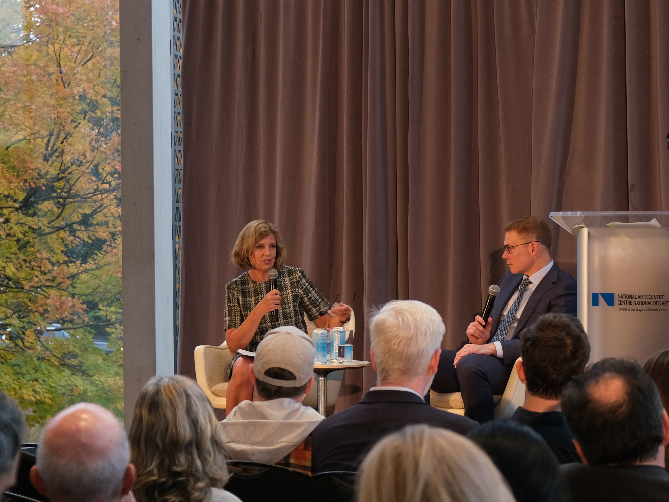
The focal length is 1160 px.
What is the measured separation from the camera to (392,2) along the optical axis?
22.6 ft

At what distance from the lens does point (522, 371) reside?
11.7ft

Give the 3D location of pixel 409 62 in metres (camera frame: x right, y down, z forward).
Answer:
(0.44, -1.10, 6.82)

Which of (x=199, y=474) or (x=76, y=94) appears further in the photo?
(x=76, y=94)

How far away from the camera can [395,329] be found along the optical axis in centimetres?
368

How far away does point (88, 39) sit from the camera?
24.4ft

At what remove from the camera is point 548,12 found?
21.1 ft

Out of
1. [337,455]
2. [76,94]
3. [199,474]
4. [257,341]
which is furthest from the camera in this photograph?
[76,94]

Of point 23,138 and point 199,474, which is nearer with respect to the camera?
point 199,474

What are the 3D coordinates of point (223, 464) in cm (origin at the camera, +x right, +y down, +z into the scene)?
(-28, 54, 291)

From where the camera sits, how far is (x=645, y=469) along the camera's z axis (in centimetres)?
250

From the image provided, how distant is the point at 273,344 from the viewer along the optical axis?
3980 millimetres

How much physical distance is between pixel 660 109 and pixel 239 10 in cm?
268

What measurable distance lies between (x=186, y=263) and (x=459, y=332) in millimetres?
1852

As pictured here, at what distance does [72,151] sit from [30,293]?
968 mm

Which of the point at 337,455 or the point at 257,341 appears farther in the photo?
the point at 257,341

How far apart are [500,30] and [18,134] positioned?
315cm

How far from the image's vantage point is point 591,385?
256cm

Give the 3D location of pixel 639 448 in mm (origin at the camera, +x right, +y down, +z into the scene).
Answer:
(656, 424, 2515)

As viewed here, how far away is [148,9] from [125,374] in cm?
232

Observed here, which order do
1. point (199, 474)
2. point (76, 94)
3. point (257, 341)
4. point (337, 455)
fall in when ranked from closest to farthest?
point (199, 474) < point (337, 455) < point (257, 341) < point (76, 94)

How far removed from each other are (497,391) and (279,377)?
7.13 feet

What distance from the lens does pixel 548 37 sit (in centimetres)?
643
